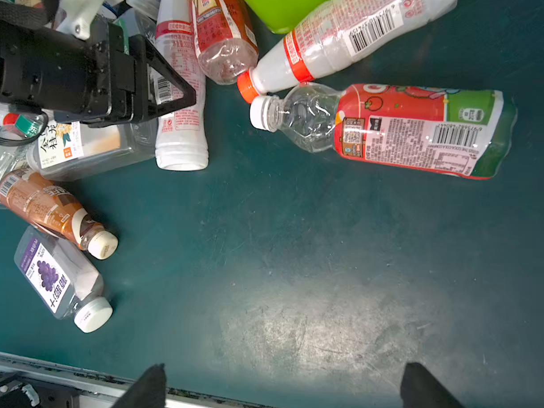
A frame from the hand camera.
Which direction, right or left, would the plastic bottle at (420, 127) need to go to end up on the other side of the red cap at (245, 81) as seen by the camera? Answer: left
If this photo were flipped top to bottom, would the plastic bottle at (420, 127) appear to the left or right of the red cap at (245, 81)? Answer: right
